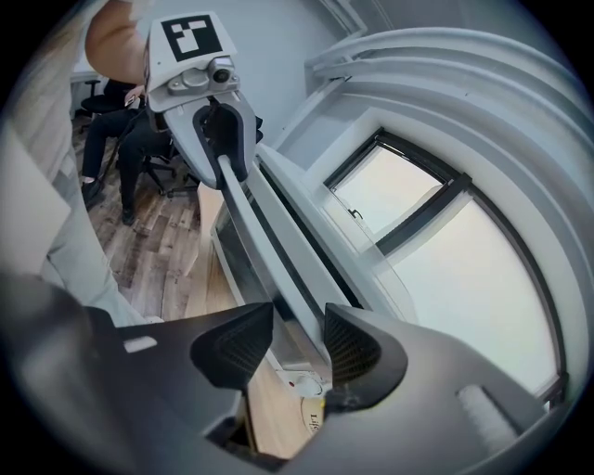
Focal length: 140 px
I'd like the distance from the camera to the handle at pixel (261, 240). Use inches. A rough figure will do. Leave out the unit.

4

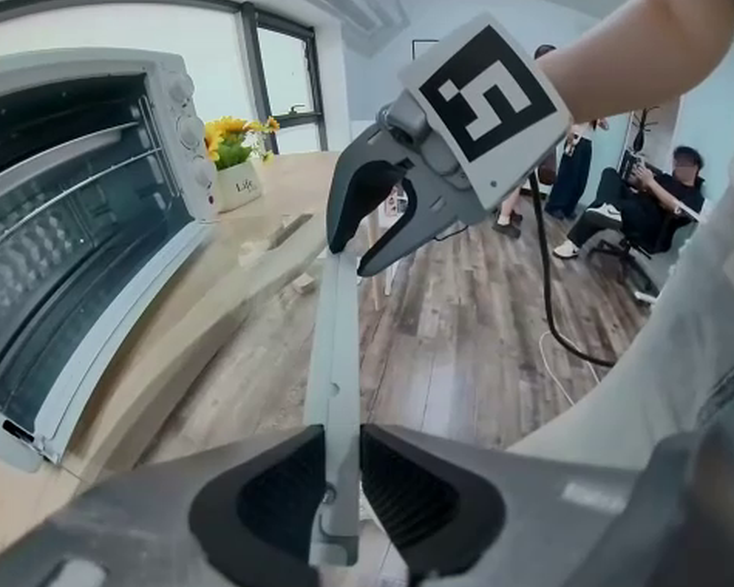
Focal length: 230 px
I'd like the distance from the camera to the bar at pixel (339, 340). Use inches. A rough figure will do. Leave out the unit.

6

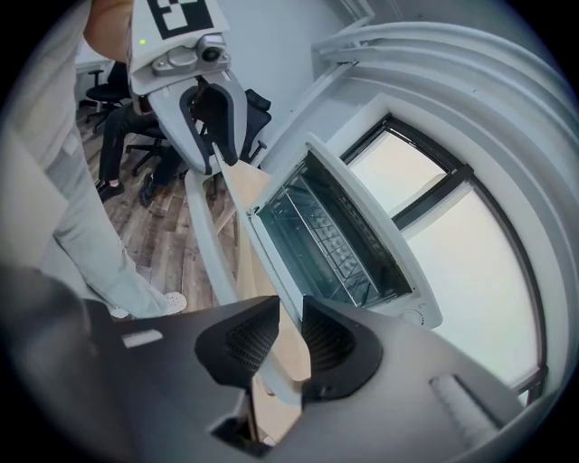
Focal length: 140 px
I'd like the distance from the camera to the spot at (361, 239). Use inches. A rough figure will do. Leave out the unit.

9

